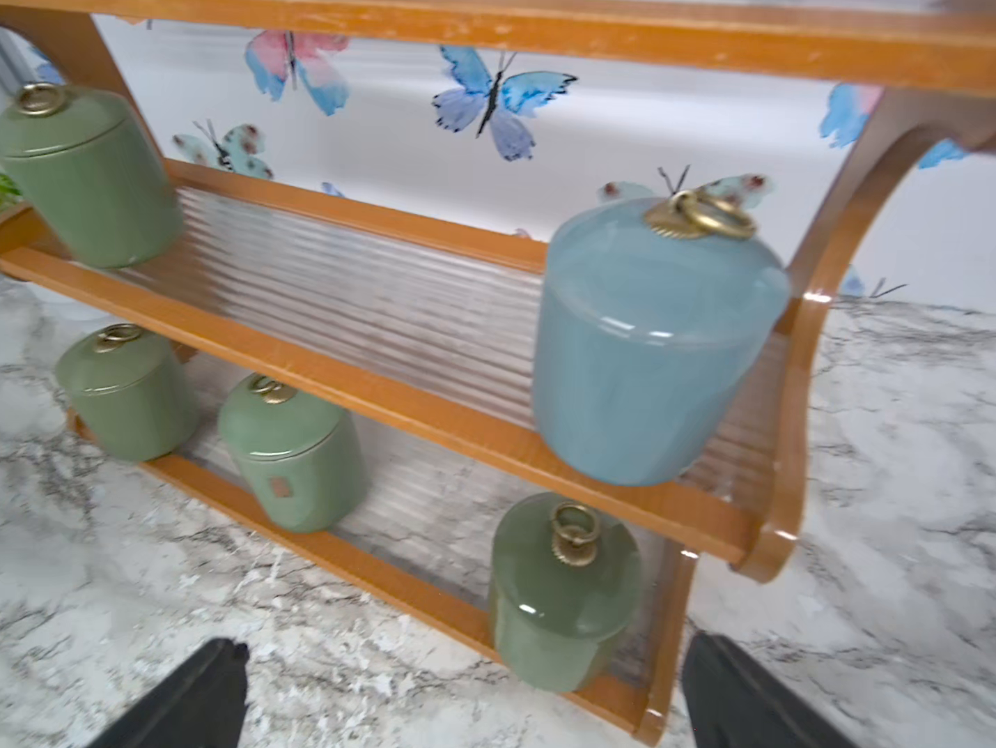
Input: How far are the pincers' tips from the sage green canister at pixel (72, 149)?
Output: I'd put it at 0.316 m.
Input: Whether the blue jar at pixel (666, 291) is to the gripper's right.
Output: yes
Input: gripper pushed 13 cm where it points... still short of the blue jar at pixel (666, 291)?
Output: no
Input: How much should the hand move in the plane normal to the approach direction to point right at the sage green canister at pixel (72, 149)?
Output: Move 0.212 m left and 0.088 m up.
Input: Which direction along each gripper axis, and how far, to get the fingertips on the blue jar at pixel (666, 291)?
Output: Move the gripper 0.057 m right, 0.053 m up and 0.075 m forward.
